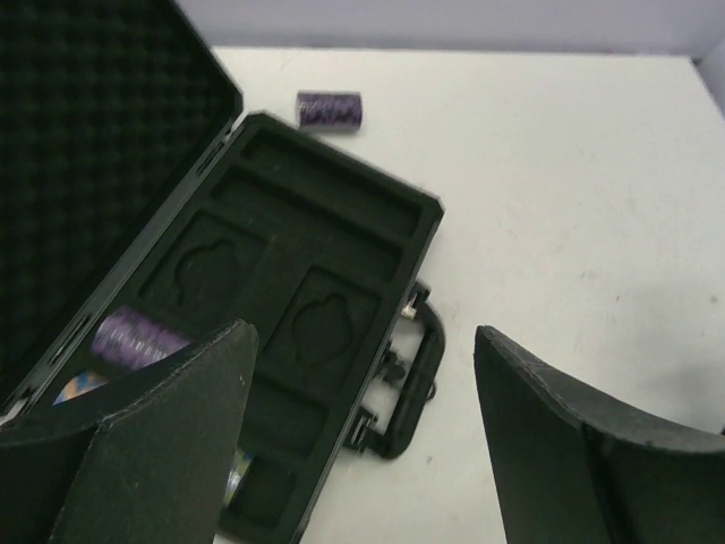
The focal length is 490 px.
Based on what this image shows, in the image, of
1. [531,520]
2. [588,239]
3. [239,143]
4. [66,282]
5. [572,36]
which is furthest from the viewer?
[572,36]

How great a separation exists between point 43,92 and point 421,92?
401mm

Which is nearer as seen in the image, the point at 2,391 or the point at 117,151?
the point at 2,391

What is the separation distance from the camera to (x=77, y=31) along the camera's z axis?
36.1 cm

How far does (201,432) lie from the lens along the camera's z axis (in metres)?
0.108

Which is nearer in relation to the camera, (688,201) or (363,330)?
(363,330)

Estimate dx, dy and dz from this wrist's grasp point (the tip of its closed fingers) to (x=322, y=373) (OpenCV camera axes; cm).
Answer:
(-3.1, 6.1, 23.9)

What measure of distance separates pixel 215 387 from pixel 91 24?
0.366m

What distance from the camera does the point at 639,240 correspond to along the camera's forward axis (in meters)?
0.572

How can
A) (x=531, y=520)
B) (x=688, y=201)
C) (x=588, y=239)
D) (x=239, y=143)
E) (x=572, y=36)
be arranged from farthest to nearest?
1. (x=572, y=36)
2. (x=688, y=201)
3. (x=588, y=239)
4. (x=239, y=143)
5. (x=531, y=520)

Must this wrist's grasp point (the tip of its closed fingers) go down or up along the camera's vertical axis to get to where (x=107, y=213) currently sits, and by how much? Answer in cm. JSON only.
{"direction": "up", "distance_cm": 6.5}

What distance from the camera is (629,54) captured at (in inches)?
28.42

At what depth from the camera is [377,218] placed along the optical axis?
458mm

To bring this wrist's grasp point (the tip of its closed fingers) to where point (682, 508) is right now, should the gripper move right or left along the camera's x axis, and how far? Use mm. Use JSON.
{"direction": "right", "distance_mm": 33}

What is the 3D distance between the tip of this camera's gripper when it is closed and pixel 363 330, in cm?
26.1

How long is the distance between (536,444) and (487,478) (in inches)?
14.78

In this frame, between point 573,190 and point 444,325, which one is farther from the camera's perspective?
point 573,190

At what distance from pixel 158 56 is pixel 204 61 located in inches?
1.58

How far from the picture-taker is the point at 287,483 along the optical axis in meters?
0.349

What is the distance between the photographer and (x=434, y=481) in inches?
16.32

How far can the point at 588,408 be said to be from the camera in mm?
80

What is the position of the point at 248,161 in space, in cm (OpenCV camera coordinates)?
(-10.3, -10.0, 44.9)

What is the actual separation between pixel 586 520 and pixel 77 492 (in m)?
0.070

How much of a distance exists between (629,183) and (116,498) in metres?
0.669

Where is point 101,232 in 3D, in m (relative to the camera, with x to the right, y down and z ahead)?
(-0.203, -0.030, 0.388)

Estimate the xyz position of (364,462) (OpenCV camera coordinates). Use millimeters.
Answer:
(2, 161, 410)

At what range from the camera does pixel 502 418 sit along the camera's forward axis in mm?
113
